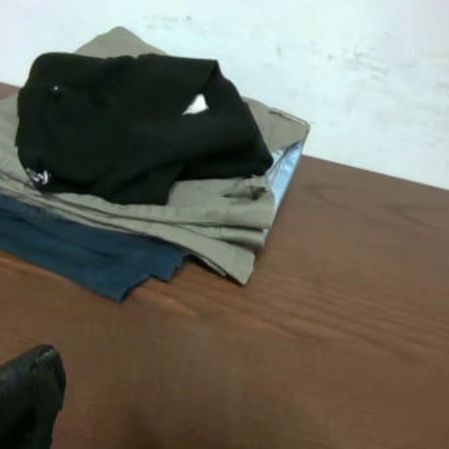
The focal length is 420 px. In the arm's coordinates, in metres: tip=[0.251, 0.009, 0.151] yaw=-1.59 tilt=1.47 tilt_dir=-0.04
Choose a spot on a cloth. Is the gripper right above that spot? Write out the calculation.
Cloth: pixel (110, 143)
Spot straight below the gripper: below the picture
Gap right in the picture: about -0.106 m
Gap up in the picture: about 0.246 m
Picture right, in the arm's axes = (cos(yaw), sin(yaw)) = (cos(-1.59), sin(-1.59)) = (-0.019, -1.000)
Picture up, in the arm's axes = (-sin(yaw), cos(yaw)) = (1.000, -0.019)
Move = gap right * picture right + gap up * picture up = -0.106 * (-0.019, -1.000) + 0.246 * (1.000, -0.019) = (0.248, 0.101) m
Target = tip + move = (0.251, 0.009) + (0.248, 0.101) = (0.499, 0.110) m
Length of the move = sqrt(0.248^2 + 0.101^2) = 0.268 m
Lined up (within 0.02 m)? 0.268 >= 0.02, so no
